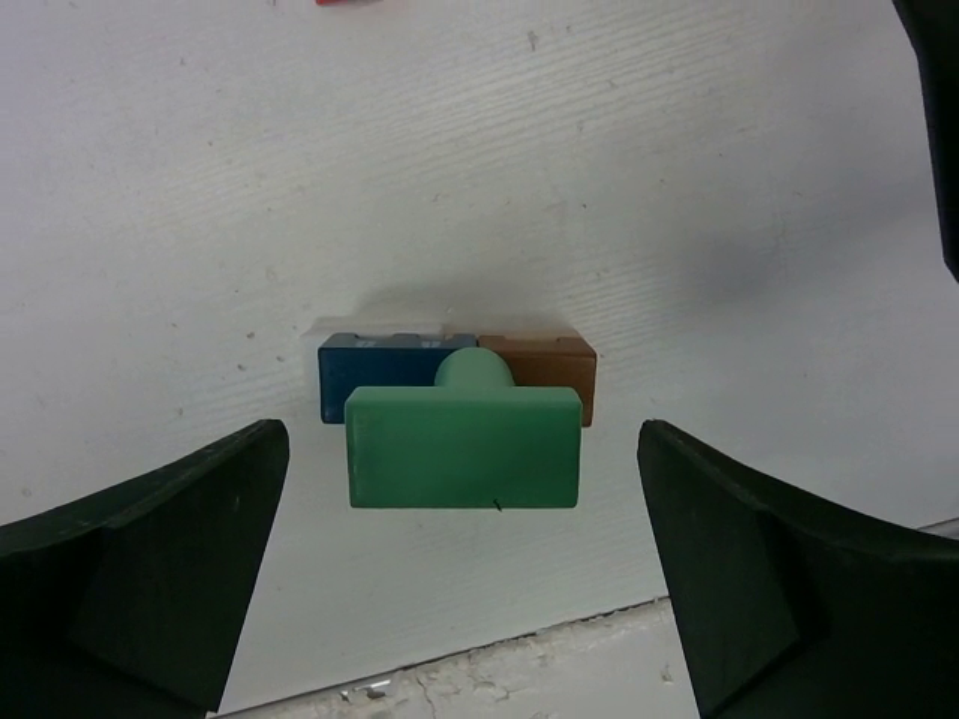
A vertical line sweeps across the photo from right to left. Which does it reach last, the brown block located at x=558, y=360 or the blue block located at x=400, y=360?
the blue block

Would a robot that believes the brown block located at x=558, y=360 is further left than the blue block located at x=400, y=360 in this view be mistaken?
yes

